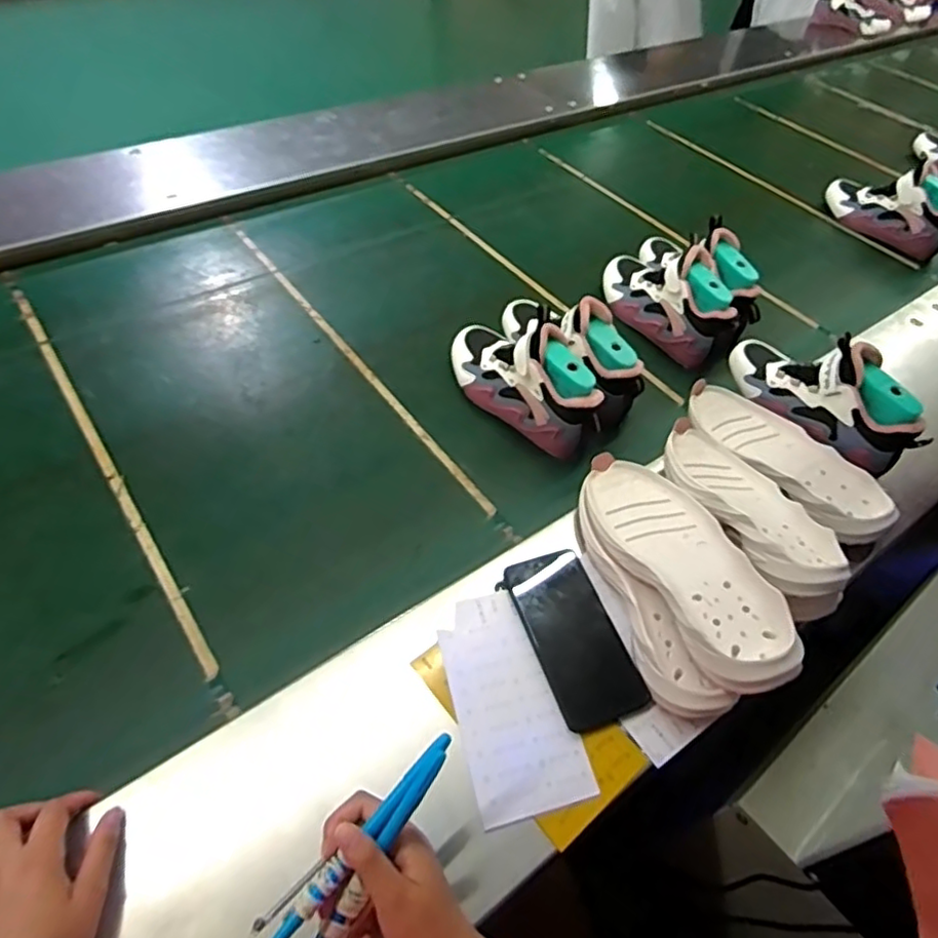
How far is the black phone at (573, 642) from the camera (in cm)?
60.1
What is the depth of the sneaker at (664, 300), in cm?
92.6
